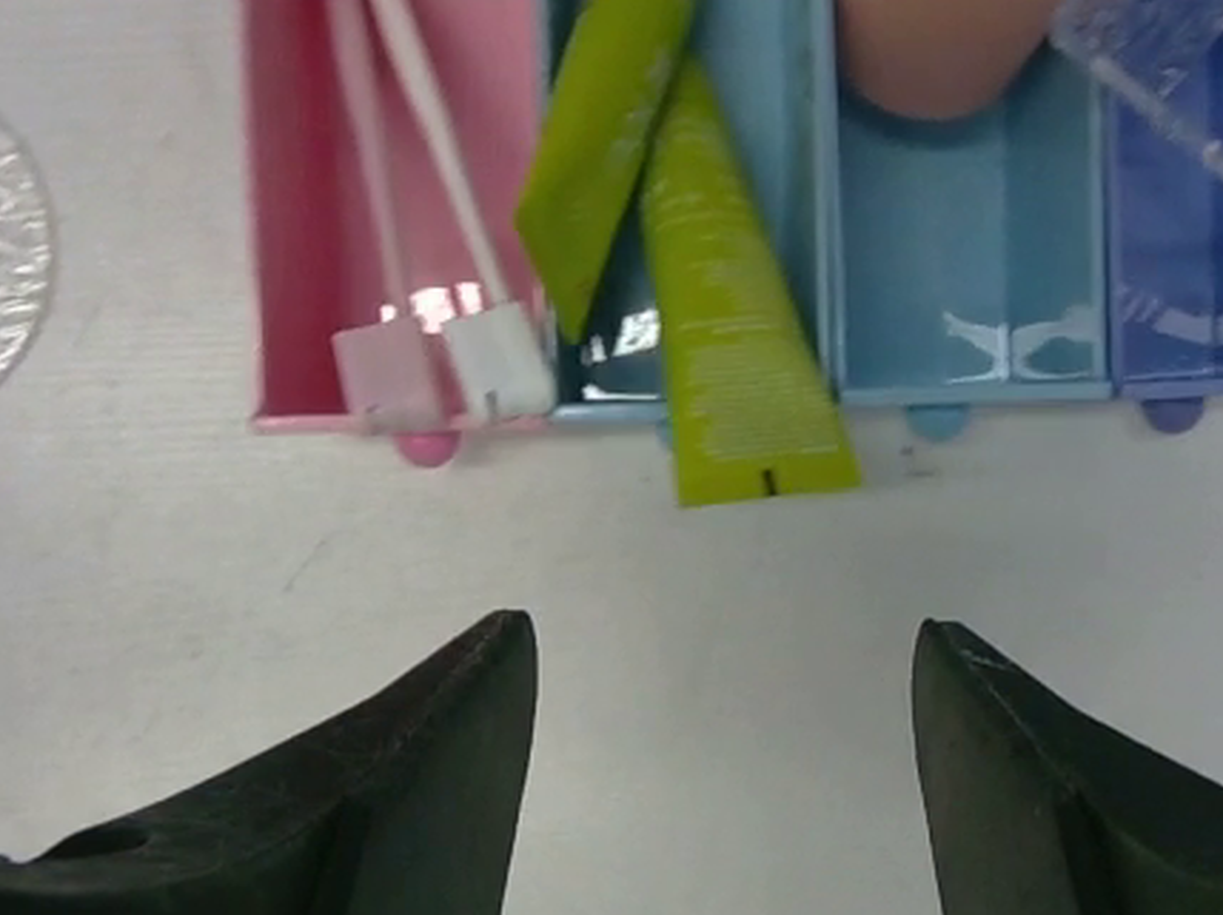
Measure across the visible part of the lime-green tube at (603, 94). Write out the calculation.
Real span: about 2.9 cm
Edge pixels: (556, 78), (656, 112)
Span in the image = sqrt((656 - 556)^2 + (112 - 78)^2) = 106 px
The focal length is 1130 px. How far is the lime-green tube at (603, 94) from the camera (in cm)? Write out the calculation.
Distance = focal length * real span / span in the image = 1130 * 2.9 / 106 = 30.9 cm
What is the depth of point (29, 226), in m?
0.338
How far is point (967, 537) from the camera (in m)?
0.381
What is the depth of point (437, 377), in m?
0.297
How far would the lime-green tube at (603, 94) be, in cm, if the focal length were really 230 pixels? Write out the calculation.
Distance = focal length * real span / span in the image = 230 * 2.9 / 106 = 6.3 cm
